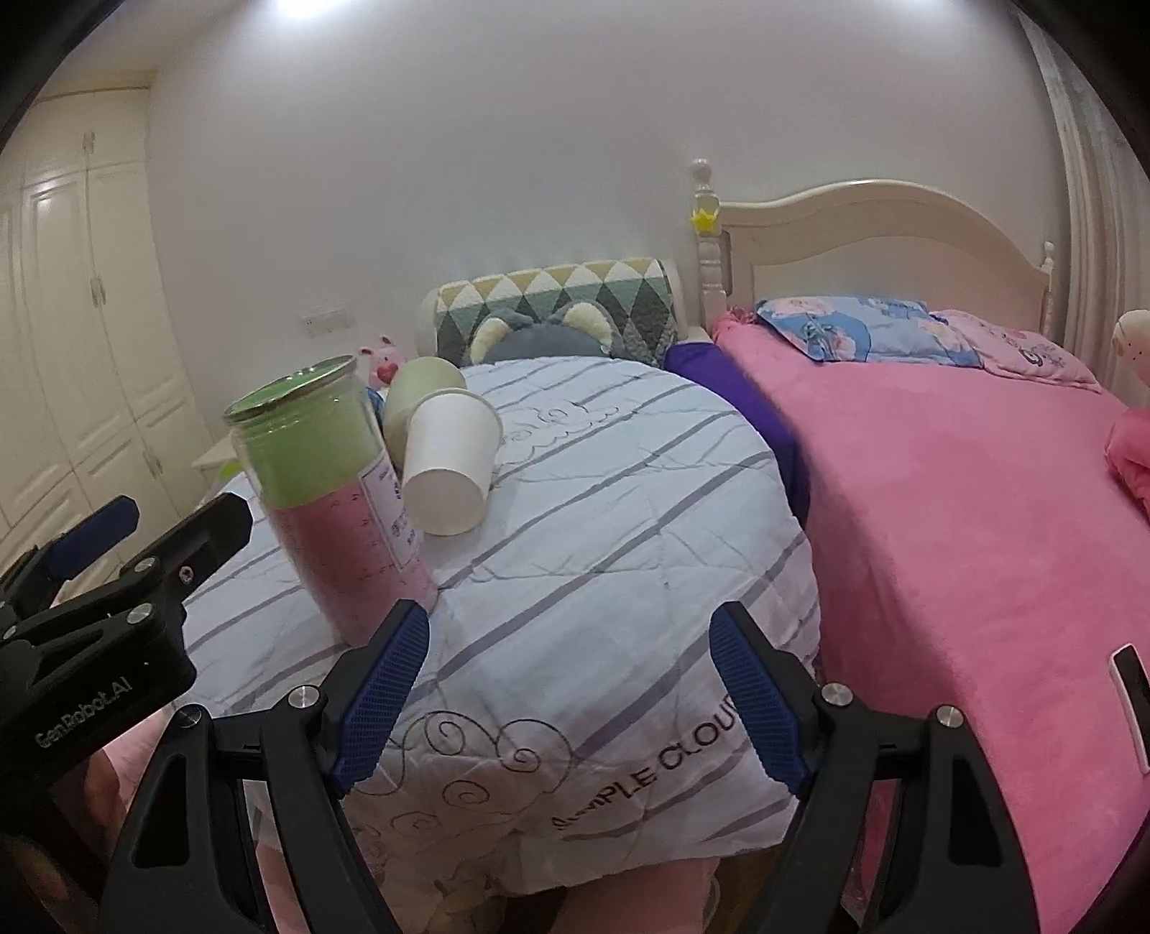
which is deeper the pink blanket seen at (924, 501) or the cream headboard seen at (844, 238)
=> cream headboard
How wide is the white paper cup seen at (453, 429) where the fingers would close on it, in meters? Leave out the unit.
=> 0.055
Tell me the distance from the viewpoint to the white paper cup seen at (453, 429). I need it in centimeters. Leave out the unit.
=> 27.4
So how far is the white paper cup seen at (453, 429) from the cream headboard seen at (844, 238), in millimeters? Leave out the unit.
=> 1403
